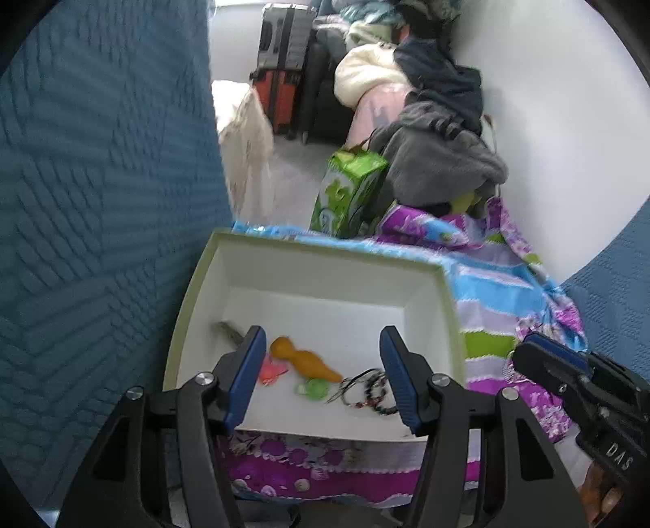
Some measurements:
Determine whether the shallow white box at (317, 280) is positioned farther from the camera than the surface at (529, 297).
no
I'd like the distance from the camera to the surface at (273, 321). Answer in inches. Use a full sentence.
In camera coordinates, the surface at (273, 321) has a depth of 11 inches.
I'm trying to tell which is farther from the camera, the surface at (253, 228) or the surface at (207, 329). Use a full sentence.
In terms of distance to the camera, between the surface at (253, 228) and the surface at (207, 329) the larger belongs to the surface at (253, 228).
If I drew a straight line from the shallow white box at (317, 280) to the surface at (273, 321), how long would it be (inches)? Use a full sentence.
The direct distance between the shallow white box at (317, 280) and the surface at (273, 321) works out to 3 inches.
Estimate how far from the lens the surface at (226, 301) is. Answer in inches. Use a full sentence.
As far as I can tell, the surface at (226, 301) is 11 inches from the camera.
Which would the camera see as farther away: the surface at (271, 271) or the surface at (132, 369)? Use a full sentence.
Of the surface at (271, 271) and the surface at (132, 369), the more remote from the camera is the surface at (271, 271).
